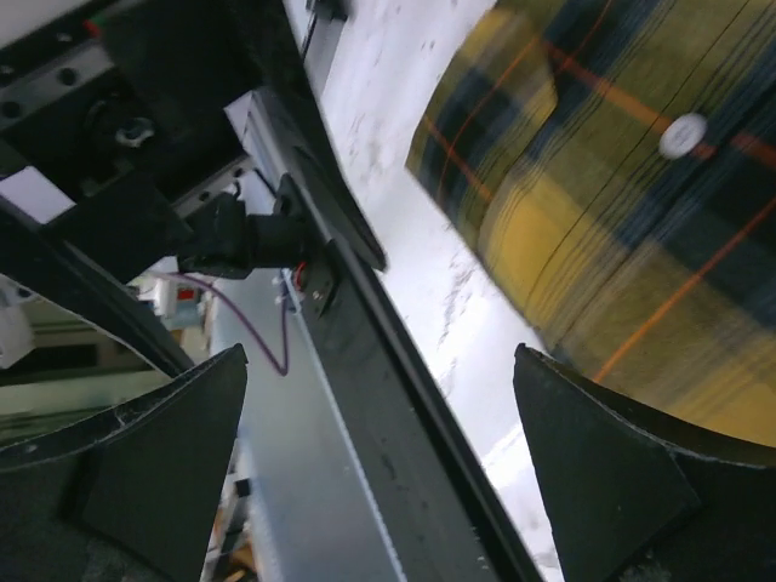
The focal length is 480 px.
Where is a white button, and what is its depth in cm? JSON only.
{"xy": [685, 132], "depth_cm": 15.9}
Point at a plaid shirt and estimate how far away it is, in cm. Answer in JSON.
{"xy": [634, 254], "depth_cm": 17.3}
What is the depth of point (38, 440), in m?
0.080
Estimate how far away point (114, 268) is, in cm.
20.0
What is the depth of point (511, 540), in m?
0.307
